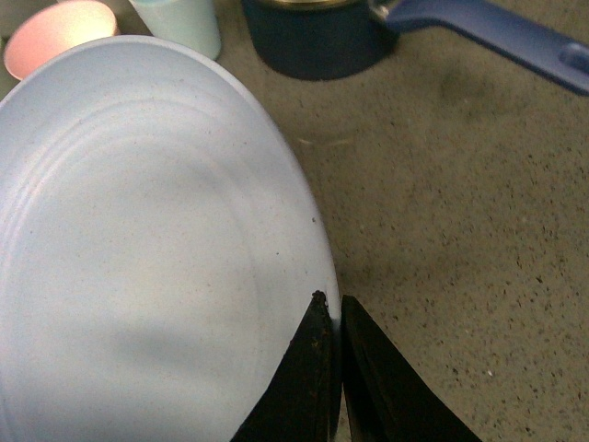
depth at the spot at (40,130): 16.7 cm
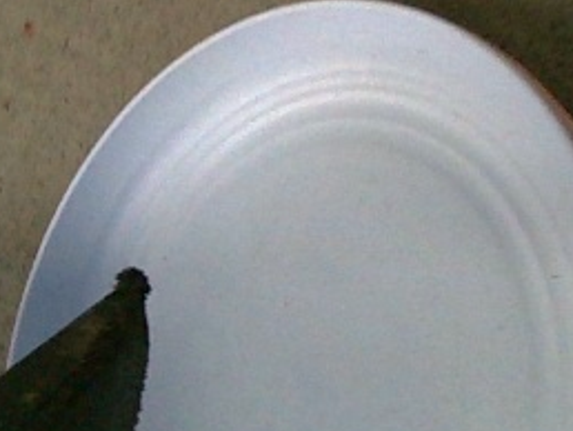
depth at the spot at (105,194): 32.5 cm
